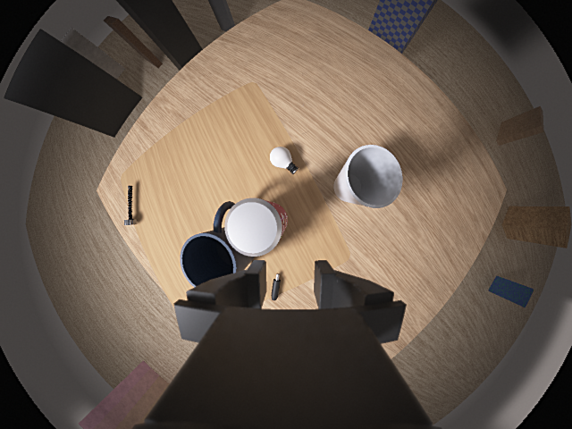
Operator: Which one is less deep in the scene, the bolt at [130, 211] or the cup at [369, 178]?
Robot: the cup
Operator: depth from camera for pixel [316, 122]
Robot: ~29.4 cm
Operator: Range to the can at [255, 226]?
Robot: ~16.8 cm
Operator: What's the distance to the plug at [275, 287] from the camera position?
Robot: ~29.3 cm
